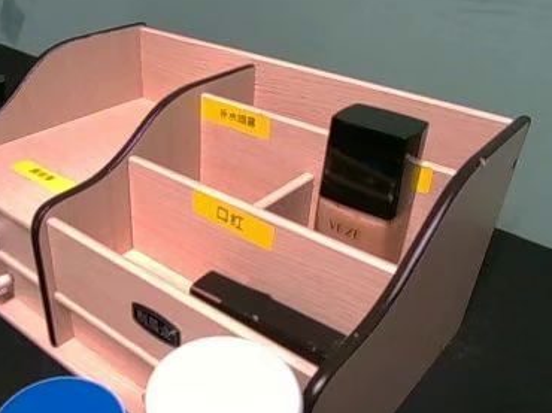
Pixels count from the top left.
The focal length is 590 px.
pixel 3,120 depth value (inches) ... 14
pixel 196,187 depth value (inches) ... 11
greater camera distance (pixel 54,170, pixel 408,90) ... pixel 408,90
line length pixel 408,90 to pixel 196,187 (inches) ... 11
distance camera to pixel 279,313 (inches) ... 11
sensor-to-pixel 251,84 distance (inches) ... 15
